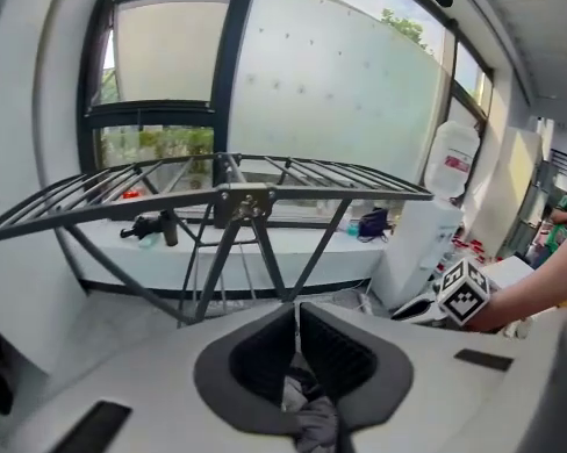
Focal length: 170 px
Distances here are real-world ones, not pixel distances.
Please estimate how far pixel (192, 74) lies from pixel (201, 227). Answer in a sentence.
I'd say 906mm.

How much farther into the scene does pixel (232, 256) lie than pixel (236, 203)? Tell me briefly.
663mm behind.

what is distance between pixel (232, 256) and pixel (236, 203)
Tell me briefly.
Looks like 719mm.

distance camera pixel (179, 296)
Answer in a sentence.
Its depth is about 1010mm.

Please determine whether pixel (201, 227) is closer to the camera than pixel (327, 290). Yes or no?
yes

For this image, is pixel (249, 173) less than 500mm away from the camera? Yes or no?
no

Estimate the distance between the camera and pixel (192, 74). Tell me briefly.
Depth: 770mm.

